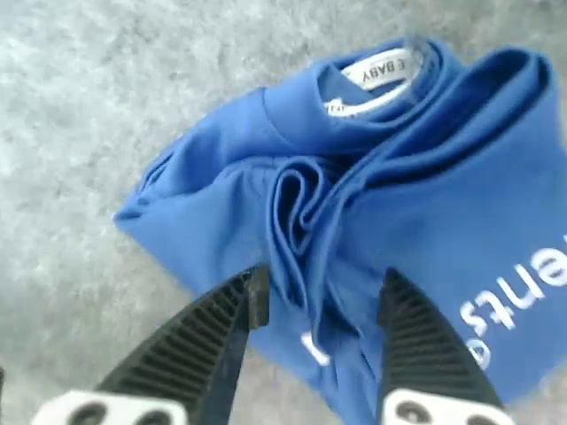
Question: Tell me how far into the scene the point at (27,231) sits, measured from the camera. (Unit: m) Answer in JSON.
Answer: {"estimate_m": 0.170}

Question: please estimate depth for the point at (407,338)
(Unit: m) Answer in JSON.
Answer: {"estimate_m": 0.095}

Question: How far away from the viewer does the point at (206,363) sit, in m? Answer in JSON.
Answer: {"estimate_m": 0.089}

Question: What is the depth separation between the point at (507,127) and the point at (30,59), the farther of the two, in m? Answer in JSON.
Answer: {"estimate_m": 0.031}

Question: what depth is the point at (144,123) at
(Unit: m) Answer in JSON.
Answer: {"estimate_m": 0.157}

